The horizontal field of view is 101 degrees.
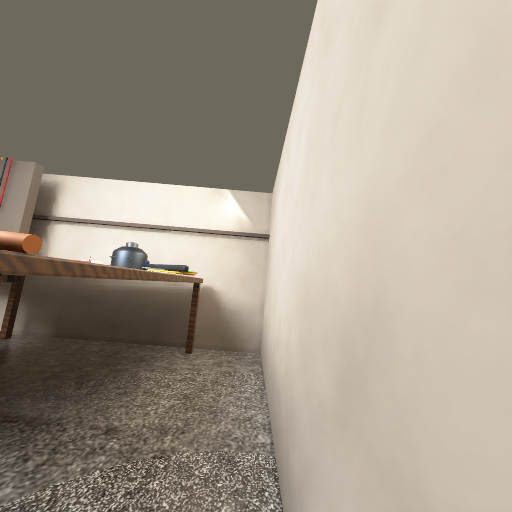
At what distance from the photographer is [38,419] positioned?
3.291ft

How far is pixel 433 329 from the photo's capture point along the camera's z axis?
18.7 cm

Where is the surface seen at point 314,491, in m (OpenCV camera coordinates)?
(0.119, 0.481, 0.431)

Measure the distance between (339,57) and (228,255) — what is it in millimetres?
2006

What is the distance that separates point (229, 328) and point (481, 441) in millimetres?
2274

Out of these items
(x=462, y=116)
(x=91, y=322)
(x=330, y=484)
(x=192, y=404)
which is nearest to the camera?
(x=462, y=116)

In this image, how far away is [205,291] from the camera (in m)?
2.323

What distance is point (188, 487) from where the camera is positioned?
733mm

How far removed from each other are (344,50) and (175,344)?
2.486 meters

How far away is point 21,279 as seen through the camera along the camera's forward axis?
7.042 feet

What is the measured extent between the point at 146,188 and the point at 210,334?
5.978 ft

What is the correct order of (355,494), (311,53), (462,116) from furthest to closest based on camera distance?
1. (311,53)
2. (355,494)
3. (462,116)

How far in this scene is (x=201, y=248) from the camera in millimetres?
2387

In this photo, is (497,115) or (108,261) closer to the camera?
(497,115)

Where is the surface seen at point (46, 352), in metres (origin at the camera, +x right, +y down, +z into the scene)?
(-1.796, 0.827, 1.813)

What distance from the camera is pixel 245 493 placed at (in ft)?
2.389

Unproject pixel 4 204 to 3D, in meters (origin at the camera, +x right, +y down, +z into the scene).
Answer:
(-2.496, -0.511, 2.099)

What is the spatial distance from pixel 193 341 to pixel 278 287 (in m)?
1.325

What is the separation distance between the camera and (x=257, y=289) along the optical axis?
2.339 metres

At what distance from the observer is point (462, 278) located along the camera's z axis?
16.5 cm

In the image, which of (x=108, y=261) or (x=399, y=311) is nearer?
(x=399, y=311)

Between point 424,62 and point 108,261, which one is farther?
point 108,261

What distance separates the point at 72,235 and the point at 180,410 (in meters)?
2.311
